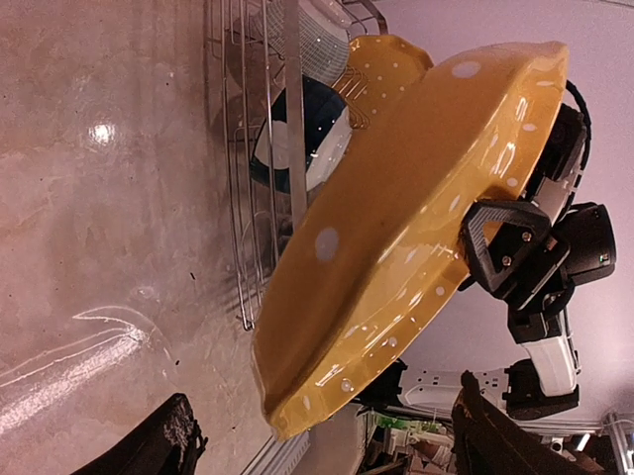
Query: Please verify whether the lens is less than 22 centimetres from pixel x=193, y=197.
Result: No
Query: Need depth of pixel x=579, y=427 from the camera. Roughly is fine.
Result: 65 centimetres, roughly.
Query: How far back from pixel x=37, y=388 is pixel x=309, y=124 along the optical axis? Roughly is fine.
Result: 10 centimetres behind.
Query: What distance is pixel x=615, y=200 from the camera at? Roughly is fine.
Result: It's about 53 centimetres away.
